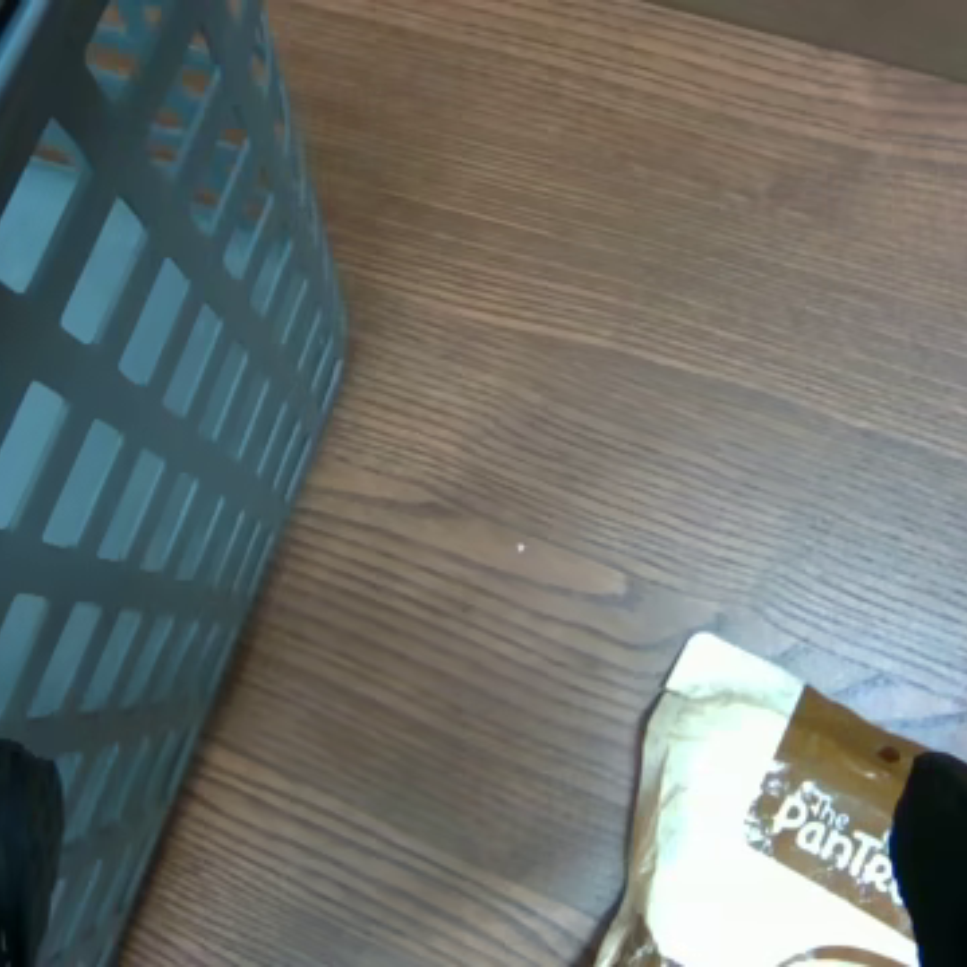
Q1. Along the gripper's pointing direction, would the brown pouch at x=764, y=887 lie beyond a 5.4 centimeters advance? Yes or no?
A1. Yes.

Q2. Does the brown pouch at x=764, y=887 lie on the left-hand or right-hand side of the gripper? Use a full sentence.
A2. Relative to my fingers, the brown pouch at x=764, y=887 is on my right.

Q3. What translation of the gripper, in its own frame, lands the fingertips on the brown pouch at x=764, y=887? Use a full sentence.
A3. In the end effector's own frame, reaching the brown pouch at x=764, y=887 takes a move of 9.9 centimeters to the right, 17.2 centimeters down and 12.8 centimeters forward.

